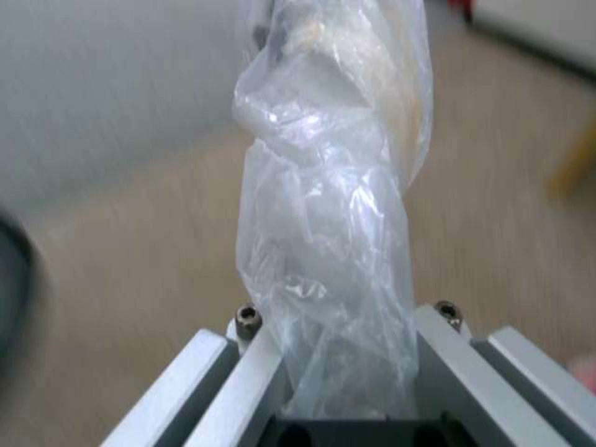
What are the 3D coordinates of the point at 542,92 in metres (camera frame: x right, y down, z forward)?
(0.704, -0.280, 0.843)

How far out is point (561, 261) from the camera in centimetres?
50.9

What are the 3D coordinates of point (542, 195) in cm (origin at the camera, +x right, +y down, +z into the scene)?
(50.0, -4.0, 59.9)

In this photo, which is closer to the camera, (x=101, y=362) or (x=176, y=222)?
(x=101, y=362)

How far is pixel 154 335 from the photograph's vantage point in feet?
1.32

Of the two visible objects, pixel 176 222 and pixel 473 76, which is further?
pixel 473 76

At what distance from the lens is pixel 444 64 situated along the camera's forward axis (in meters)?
0.90

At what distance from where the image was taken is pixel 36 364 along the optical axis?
37.5cm

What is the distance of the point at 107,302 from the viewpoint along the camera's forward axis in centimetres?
42.5

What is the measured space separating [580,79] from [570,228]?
610 mm

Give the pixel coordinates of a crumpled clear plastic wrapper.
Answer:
(329, 205)

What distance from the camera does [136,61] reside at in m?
0.82

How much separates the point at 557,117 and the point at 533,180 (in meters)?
0.27

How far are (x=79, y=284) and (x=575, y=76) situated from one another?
4.410 feet

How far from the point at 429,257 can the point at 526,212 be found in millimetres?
240

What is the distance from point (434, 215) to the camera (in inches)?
21.71

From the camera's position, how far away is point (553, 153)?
0.68 m

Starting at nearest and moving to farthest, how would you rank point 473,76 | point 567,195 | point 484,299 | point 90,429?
point 90,429, point 484,299, point 567,195, point 473,76
